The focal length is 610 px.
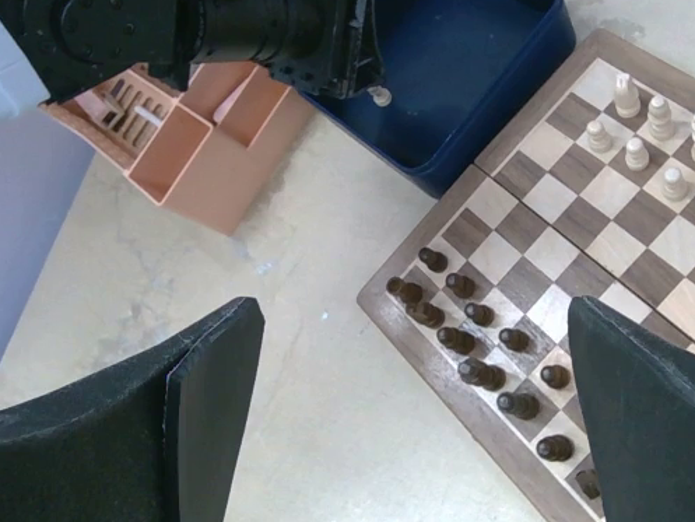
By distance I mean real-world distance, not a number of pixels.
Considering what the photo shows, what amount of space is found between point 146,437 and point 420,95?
493mm

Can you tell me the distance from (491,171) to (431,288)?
0.333ft

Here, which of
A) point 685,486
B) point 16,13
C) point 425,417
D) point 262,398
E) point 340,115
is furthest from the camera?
point 340,115

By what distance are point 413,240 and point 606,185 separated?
152mm

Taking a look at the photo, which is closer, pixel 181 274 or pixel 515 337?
pixel 515 337

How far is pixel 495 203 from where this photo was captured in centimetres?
44.9

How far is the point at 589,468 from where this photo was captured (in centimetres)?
36.5

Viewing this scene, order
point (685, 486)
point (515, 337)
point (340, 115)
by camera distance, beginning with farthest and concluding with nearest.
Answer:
point (340, 115)
point (515, 337)
point (685, 486)

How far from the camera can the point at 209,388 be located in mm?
117

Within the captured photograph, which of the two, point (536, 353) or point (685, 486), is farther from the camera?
point (536, 353)

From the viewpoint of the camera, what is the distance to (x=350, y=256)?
21.13 inches

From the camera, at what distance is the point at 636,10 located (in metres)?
0.46

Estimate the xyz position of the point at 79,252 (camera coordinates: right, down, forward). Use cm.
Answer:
(-30.6, -1.0, 73.9)

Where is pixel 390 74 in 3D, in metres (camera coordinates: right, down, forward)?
(0.042, -0.176, 0.568)

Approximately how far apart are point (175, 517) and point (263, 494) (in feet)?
1.45

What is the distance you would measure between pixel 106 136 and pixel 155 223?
14.3 cm

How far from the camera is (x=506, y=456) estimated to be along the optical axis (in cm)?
39.6

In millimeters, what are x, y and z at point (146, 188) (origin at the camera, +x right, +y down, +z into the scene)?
(-179, -66, 571)

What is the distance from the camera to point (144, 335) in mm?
642

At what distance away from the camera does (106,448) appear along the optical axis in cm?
8.1

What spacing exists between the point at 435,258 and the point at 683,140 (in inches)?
7.54

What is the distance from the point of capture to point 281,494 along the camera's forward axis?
506 mm

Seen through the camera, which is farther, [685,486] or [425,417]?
[425,417]
